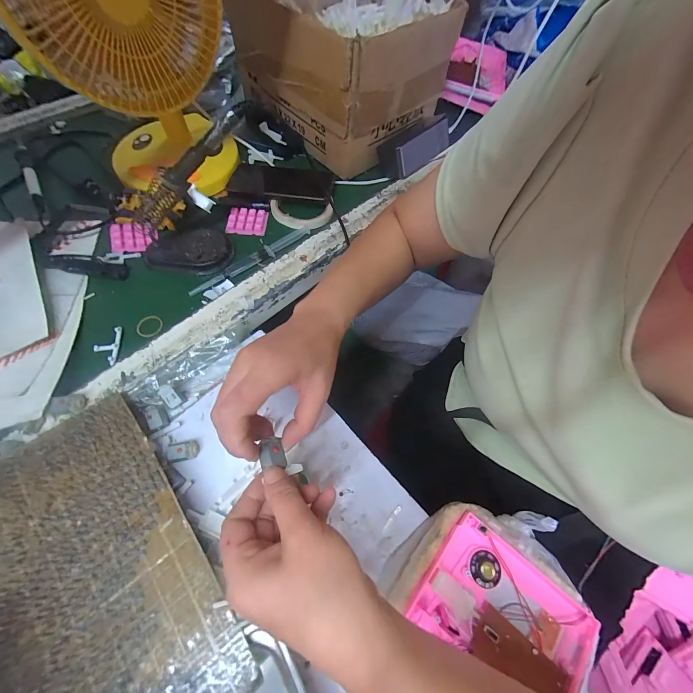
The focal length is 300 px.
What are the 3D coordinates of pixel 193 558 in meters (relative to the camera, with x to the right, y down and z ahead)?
(-0.134, 0.186, 0.264)

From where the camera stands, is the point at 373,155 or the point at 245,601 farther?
the point at 373,155

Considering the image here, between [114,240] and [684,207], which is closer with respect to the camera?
[684,207]

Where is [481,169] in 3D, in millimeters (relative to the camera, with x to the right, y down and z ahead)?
(108, -142, 240)

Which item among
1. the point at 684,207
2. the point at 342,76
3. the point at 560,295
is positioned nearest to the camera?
the point at 684,207

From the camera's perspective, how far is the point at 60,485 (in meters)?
0.278

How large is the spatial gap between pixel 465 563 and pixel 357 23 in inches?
25.69

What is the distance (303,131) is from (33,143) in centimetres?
44.9

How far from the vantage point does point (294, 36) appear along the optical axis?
1.284ft

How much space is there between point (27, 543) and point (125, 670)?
0.443ft

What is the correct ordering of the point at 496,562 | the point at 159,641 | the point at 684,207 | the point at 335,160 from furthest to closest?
1. the point at 335,160
2. the point at 496,562
3. the point at 159,641
4. the point at 684,207

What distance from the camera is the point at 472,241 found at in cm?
28.1

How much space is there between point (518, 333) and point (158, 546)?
0.357m

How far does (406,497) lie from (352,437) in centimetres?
8.5

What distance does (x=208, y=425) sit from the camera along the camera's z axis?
34.6 cm

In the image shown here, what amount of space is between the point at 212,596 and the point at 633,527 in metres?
0.327

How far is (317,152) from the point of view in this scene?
1.725 ft

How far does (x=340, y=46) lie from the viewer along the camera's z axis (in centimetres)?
35.3

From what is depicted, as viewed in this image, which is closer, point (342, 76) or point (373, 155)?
point (342, 76)

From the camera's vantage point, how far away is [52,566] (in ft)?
0.832

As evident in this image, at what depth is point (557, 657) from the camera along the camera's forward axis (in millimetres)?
251

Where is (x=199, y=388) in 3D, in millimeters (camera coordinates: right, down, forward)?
(-177, 50, 361)

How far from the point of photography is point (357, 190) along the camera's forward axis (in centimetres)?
53.5
